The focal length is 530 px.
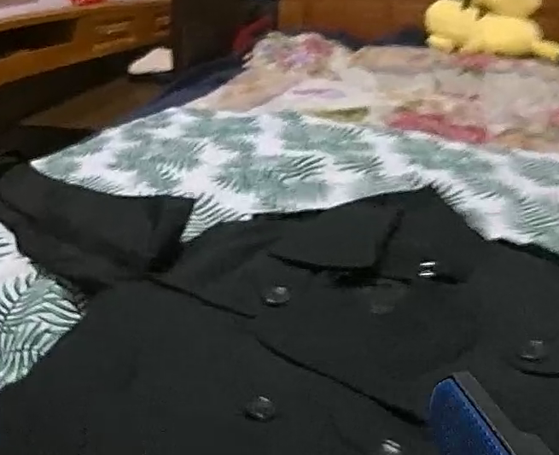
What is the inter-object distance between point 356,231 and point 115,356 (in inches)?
10.74

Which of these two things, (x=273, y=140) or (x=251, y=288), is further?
(x=273, y=140)

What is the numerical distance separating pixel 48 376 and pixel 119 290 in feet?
0.35

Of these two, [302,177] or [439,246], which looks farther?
[302,177]

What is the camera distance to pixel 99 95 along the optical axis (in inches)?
63.31

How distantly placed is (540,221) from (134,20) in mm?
1651

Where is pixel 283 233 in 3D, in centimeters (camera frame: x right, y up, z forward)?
(0.4, -0.6, 53.3)

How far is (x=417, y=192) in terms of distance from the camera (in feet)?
2.00

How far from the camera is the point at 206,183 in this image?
2.245 feet

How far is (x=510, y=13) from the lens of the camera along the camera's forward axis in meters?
1.51

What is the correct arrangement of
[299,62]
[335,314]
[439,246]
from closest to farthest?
[335,314] → [439,246] → [299,62]

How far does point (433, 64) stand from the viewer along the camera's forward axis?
147.5 centimetres

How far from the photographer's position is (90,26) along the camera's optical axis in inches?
62.63

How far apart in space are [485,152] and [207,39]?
3.093ft

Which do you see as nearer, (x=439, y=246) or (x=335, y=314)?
(x=335, y=314)

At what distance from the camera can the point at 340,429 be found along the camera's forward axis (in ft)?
1.02

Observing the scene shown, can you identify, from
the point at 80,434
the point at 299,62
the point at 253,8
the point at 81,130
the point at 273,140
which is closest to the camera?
the point at 80,434

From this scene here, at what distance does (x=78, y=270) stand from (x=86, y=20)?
4.623ft

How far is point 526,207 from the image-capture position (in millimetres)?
647

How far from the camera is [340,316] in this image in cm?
42.3

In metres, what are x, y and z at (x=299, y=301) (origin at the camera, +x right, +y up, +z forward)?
(0.017, -0.062, 0.440)

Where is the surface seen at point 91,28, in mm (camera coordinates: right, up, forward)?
(-616, 671, 1592)

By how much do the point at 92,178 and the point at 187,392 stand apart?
49.0 centimetres
